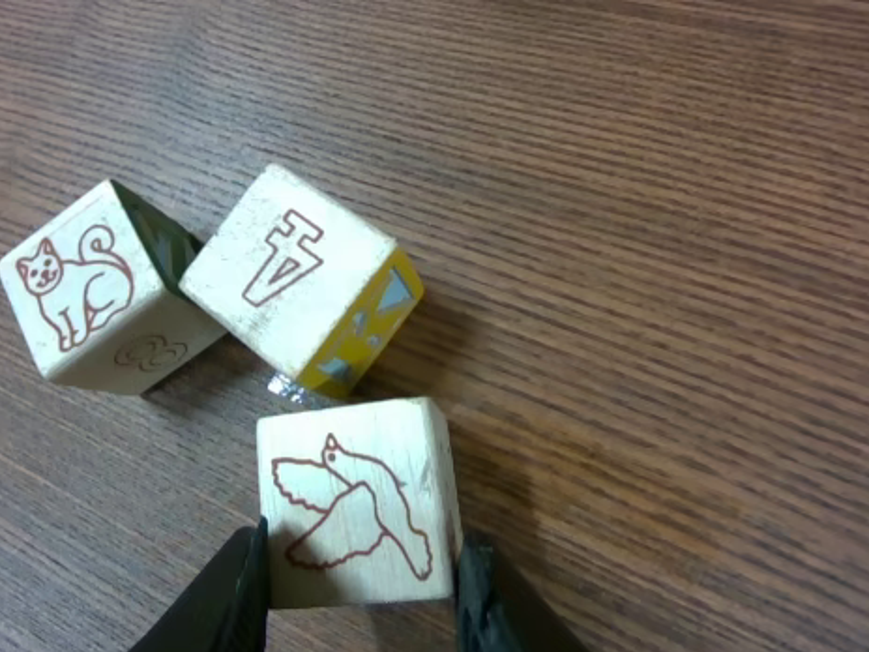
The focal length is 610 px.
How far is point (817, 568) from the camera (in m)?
0.10
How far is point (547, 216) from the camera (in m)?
0.13
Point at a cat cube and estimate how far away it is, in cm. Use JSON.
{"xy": [115, 328], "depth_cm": 11.3}
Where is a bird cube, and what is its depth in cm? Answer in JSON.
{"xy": [356, 467], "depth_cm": 9.5}
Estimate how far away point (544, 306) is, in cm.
12.3
